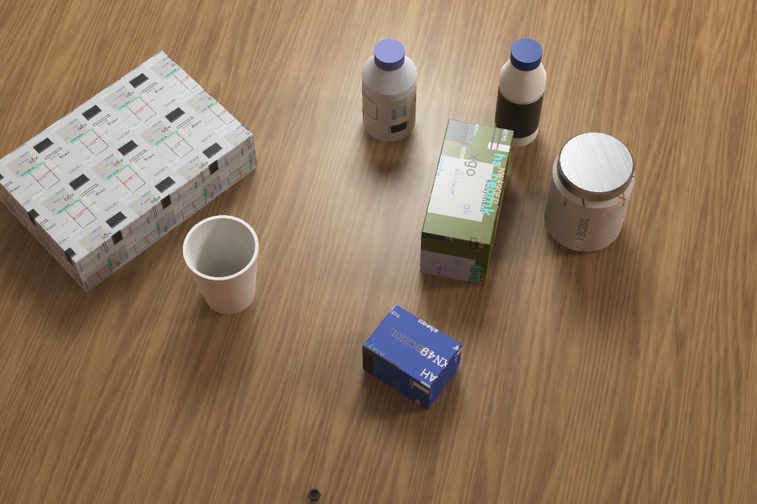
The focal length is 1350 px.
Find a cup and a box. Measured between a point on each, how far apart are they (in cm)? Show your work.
Cup: pixel (222, 258), depth ≈ 129.8 cm
Box: pixel (412, 357), depth ≈ 121.7 cm
Difference in the image plane ≈ 20.0 cm
Depth difference = 129.8 - 121.7 = 8.1 cm
Total distance = √(difference in the image plane² + depth difference²) = √(20.0² + 8.1²) = 21.6 cm
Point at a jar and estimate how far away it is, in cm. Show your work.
Pixel: (589, 191)
Edge pixels: (572, 249), (605, 134)
Apparent size = √((605 - 572)² + (249 - 134)²) = 120 px
Actual size ≈ 12.0 cm
Distance from the camera = focal length · actual size / apparent size = 1350 · 12.0 / 120 = 135.0 cm
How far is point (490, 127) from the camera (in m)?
1.314
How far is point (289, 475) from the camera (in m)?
1.211
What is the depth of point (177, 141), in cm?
132.8
